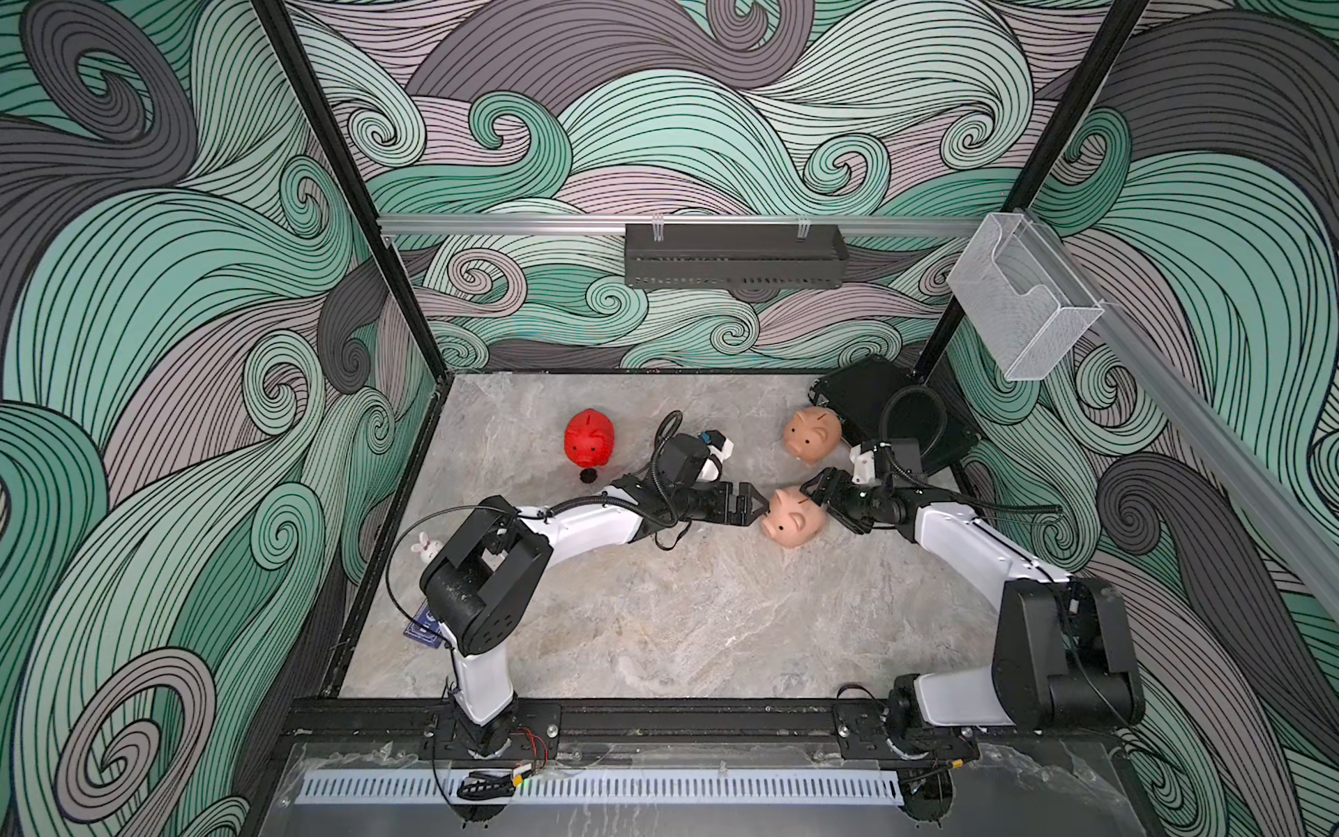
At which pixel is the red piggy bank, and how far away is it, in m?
(590, 441), 1.003 m
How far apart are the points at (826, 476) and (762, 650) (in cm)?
30.4
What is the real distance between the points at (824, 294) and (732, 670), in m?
0.781
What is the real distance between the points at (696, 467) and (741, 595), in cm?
31.0
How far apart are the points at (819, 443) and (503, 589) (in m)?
0.707
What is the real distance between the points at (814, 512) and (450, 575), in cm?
61.7
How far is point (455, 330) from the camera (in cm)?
119.7
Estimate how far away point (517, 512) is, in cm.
52.1
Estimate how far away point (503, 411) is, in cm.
116.4
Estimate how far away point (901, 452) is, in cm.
71.7
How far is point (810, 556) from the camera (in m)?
0.930
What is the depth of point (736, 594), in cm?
88.7
